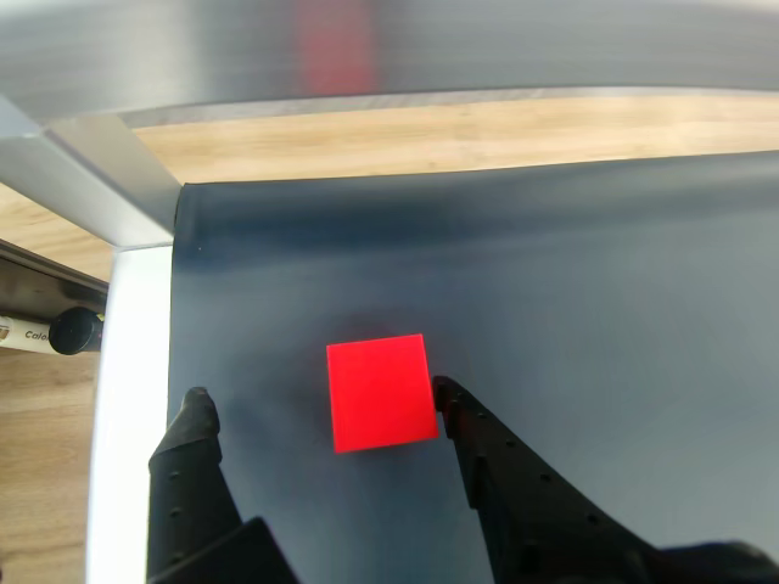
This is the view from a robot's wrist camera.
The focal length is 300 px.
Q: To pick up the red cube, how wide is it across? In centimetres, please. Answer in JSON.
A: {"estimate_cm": 3.0}
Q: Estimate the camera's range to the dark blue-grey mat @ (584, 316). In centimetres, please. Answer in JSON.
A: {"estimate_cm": 13.0}
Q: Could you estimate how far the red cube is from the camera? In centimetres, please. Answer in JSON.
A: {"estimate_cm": 8.8}
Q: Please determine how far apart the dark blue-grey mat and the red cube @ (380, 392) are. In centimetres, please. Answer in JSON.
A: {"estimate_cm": 10.0}
